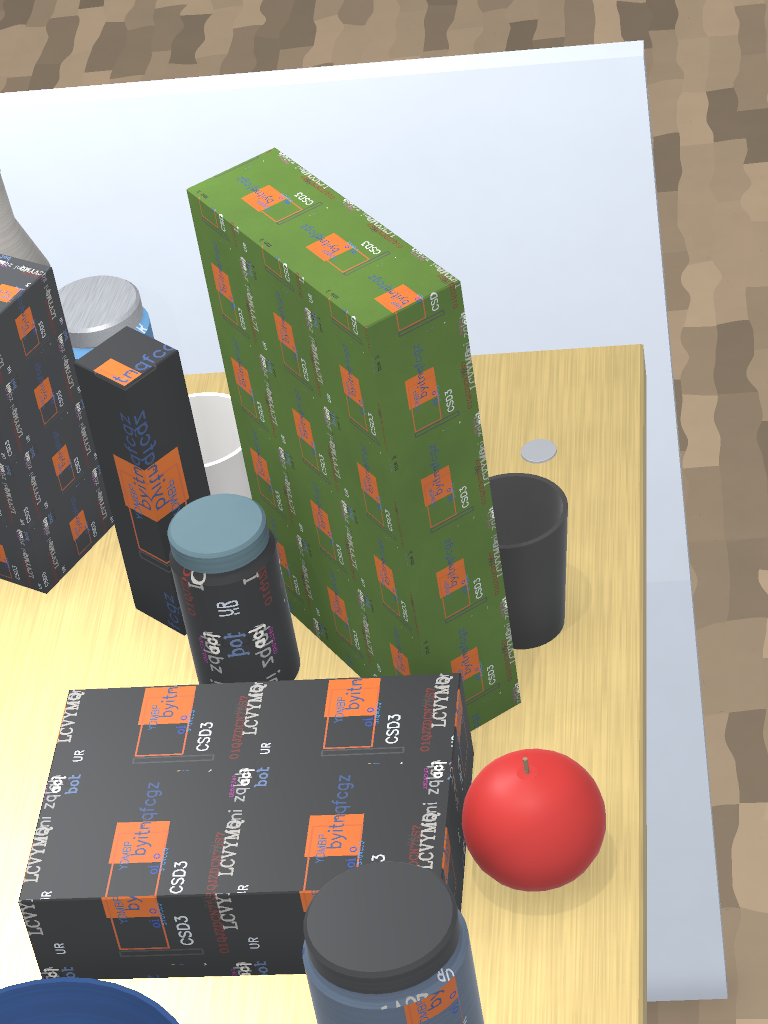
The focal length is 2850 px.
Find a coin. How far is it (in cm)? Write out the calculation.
Pixel: (538, 451)
Edge pixels: (521, 451), (556, 451)
Size in pixels = 556 - 521 = 35 px
True size ≈ 2.2 cm
Depth = focal length · true size / size in pixels = 2850 · 2.2 / 35 = 179.1 cm
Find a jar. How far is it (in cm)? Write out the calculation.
Pixel: (389, 950)
Edge pixels: (304, 943), (469, 943)
Size in pixels = 469 - 304 = 165 px
True size ≈ 7.7 cm
Depth = focal length · true size / size in pixels = 2850 · 7.7 / 165 = 133.0 cm
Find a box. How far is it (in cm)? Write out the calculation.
Pixel: (235, 817)
Edge pixels: (33, 838), (461, 819)
Size in pixels = √((461 - 33)² + (838 - 819)²) = 428 px
True size ≈ 22.5 cm
Depth = focal length · true size / size in pixels = 2850 · 22.5 / 428 = 149.8 cm
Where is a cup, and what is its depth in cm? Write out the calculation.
Pixel: (532, 554)
Edge pixels: (525, 473), (549, 641)
Size in pixels = √((549 - 525)² + (641 - 473)²) = 170 px
True size ≈ 9.9 cm
Depth = focal length · true size / size in pixels = 2850 · 9.9 / 170 = 166.0 cm
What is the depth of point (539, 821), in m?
1.46
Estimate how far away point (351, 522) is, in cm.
155.2
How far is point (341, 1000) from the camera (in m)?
1.31
